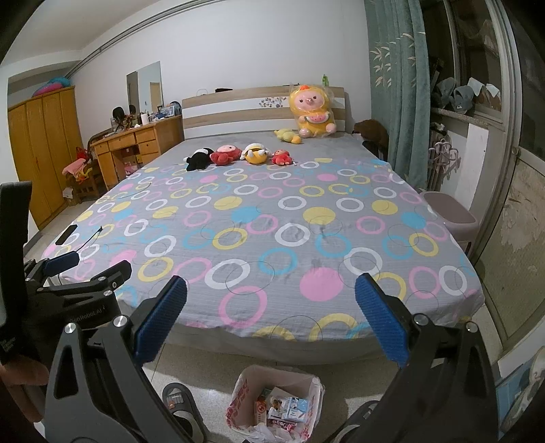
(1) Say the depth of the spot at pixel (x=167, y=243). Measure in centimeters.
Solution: approximately 60.8 centimeters
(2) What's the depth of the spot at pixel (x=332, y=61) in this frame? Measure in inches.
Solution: approximately 64.6 inches
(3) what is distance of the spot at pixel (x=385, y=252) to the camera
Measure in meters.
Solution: approximately 0.516 meters
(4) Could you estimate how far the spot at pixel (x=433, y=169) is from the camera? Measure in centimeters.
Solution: approximately 106.5 centimeters
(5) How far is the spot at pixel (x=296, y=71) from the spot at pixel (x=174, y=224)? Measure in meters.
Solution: approximately 1.963 meters
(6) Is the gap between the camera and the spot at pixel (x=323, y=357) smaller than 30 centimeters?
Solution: no
